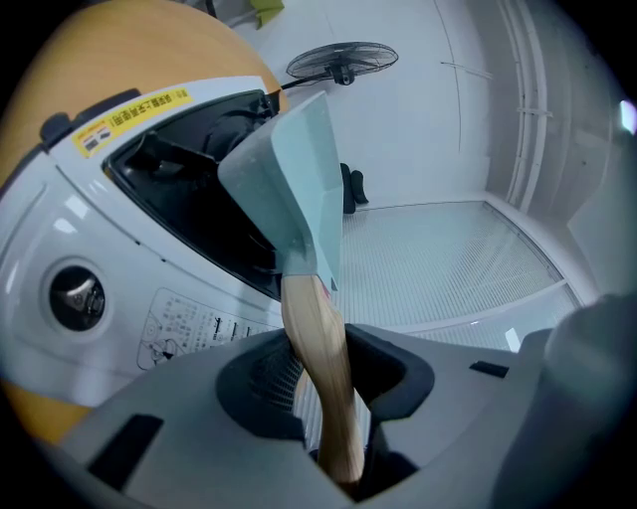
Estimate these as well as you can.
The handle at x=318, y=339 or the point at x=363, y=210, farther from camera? point at x=363, y=210
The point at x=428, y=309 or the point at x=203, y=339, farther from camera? point at x=428, y=309
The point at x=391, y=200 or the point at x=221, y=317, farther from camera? point at x=391, y=200
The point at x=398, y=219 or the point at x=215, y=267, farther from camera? point at x=398, y=219
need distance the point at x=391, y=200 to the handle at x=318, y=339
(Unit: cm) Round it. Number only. 150
